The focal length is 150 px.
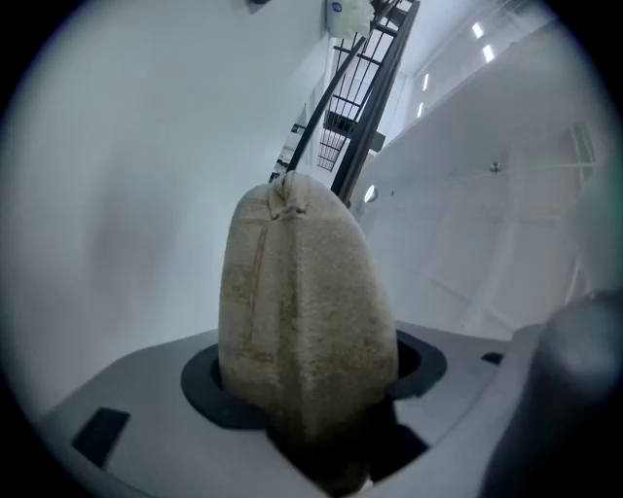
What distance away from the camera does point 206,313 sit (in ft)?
0.948

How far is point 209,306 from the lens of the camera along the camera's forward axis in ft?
0.984

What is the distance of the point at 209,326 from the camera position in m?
0.300

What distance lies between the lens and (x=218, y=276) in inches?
12.60

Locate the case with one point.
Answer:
[302, 311]

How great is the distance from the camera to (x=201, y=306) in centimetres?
26.9

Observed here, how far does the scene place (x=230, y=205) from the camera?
0.276 m

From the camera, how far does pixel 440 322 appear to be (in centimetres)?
99.1

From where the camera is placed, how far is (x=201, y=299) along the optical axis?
0.262 metres
